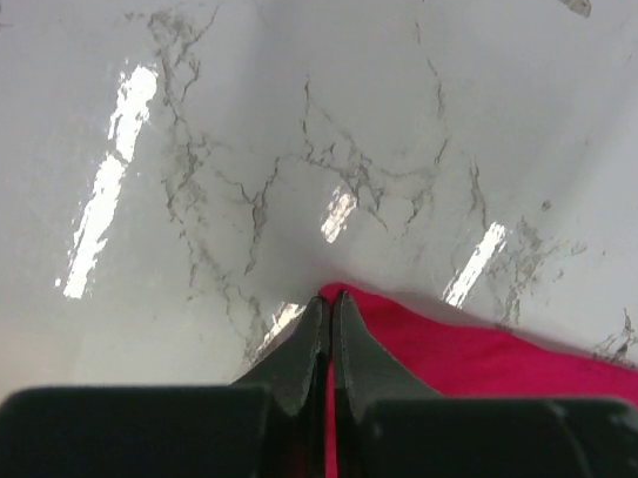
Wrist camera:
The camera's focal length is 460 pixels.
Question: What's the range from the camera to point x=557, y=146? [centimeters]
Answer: That's 14.8 cm.

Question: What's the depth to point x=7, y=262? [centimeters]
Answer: 13.2 cm or so.

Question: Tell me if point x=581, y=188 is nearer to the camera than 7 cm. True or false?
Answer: False

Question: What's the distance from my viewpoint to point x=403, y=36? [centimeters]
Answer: Around 12.6 cm.

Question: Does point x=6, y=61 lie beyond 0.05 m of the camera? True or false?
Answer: True

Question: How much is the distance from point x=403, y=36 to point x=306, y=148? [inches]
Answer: I get 1.6 in.

